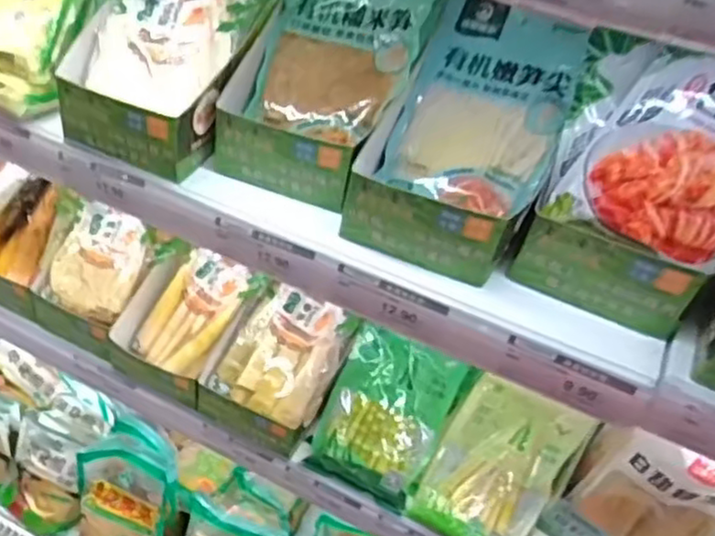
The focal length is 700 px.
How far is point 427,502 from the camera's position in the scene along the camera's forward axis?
812mm

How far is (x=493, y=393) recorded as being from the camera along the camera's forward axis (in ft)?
2.763

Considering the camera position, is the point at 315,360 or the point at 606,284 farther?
the point at 315,360

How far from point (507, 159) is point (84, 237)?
536 mm

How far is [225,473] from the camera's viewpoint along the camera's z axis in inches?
41.73

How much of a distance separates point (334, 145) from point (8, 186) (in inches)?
19.69

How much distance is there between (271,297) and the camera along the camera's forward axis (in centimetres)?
86.4

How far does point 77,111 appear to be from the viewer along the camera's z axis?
638mm

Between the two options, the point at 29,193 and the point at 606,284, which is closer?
the point at 606,284

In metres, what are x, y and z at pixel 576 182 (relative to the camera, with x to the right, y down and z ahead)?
(0.169, -0.064, 0.594)

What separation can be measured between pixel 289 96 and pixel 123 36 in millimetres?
167

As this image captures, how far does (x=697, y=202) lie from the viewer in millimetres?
564

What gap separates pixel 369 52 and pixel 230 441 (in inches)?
18.54

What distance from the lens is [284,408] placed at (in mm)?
816

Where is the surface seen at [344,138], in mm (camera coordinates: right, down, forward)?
(-14, -116, 659)

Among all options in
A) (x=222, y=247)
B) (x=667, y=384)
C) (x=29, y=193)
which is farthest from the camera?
(x=29, y=193)

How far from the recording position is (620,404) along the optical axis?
1.860 feet

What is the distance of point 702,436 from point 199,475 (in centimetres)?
73.0

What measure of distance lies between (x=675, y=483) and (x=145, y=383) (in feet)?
1.913

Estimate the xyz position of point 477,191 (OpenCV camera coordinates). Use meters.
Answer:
(0.104, -0.066, 0.659)

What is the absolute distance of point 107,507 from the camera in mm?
983

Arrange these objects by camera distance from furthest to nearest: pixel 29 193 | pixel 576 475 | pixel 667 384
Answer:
pixel 29 193
pixel 576 475
pixel 667 384

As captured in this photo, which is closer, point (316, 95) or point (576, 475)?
point (316, 95)
